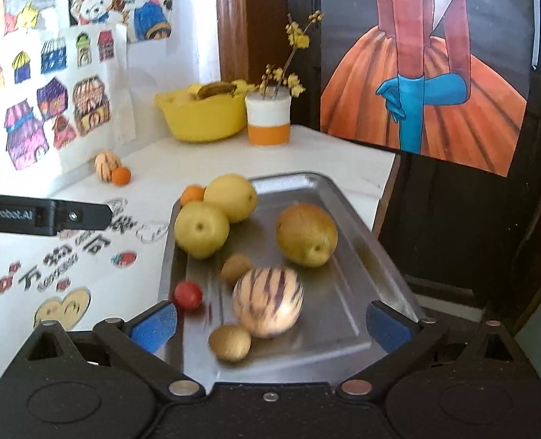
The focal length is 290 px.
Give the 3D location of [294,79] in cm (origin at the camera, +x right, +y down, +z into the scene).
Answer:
(3.6, -21.8, 41.7)

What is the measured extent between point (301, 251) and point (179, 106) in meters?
0.39

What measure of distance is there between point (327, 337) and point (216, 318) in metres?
0.09

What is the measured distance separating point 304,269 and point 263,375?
110 mm

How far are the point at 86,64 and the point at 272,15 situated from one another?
0.47m

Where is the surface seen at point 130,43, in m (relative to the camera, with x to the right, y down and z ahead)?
(-0.277, -0.356, 0.461)

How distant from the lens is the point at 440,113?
2.171 feet

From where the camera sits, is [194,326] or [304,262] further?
[304,262]

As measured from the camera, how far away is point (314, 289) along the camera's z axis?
244mm

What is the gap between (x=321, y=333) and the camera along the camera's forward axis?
0.21 m

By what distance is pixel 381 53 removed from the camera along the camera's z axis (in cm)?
64.7

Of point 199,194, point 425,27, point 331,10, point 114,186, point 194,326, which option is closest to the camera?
point 194,326

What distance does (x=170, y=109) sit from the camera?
50.5cm

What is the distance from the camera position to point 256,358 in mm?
193

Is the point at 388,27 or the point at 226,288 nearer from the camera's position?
the point at 226,288

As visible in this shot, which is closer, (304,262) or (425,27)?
(304,262)

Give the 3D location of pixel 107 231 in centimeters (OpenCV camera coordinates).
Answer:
(-20.7, 1.3, 33.4)

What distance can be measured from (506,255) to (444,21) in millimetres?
762

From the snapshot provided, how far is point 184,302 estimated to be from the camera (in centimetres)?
22.6

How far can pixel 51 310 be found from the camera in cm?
22.4

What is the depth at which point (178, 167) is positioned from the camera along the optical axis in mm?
481

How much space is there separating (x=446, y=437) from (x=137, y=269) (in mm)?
296

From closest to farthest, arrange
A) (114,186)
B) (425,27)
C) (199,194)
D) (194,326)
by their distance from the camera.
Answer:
(194,326) < (199,194) < (114,186) < (425,27)
